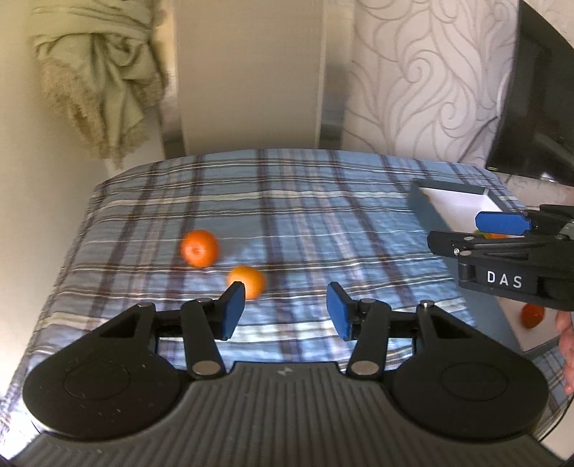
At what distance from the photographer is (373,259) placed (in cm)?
29.0

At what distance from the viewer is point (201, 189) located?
1.296 ft

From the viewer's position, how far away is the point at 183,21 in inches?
14.38

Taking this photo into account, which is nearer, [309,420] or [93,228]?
[309,420]

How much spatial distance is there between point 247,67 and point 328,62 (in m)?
0.155

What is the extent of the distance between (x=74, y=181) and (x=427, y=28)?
837 millimetres

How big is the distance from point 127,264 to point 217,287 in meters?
0.115

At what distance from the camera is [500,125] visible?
1.658ft

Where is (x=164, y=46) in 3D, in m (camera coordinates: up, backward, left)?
(0.341, -0.387, 0.232)

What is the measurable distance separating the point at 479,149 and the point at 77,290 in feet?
3.175

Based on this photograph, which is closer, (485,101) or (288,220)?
(288,220)

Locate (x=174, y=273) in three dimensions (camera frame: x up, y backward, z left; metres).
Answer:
(-0.050, -0.263, 0.118)

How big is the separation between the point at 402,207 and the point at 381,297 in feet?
0.600

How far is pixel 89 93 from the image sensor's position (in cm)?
27.9

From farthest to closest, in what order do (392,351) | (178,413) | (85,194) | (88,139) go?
(85,194), (88,139), (392,351), (178,413)

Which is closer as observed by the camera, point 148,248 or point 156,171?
point 148,248

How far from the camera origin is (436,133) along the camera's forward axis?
1.995 ft

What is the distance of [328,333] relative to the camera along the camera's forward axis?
21.8 centimetres

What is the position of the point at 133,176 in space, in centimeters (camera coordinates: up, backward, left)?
(8.6, -41.4, 26.9)

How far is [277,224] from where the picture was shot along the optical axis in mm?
335

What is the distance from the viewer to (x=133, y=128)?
16.05 inches

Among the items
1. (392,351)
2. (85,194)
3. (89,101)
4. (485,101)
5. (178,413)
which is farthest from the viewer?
(485,101)

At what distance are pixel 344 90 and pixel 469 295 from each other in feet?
1.415
